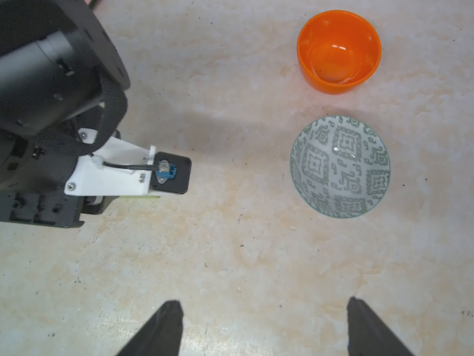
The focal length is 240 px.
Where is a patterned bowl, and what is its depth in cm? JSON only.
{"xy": [338, 158], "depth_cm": 31.5}
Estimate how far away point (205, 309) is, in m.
0.297
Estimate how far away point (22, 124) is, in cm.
11.1
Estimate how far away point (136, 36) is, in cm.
38.4
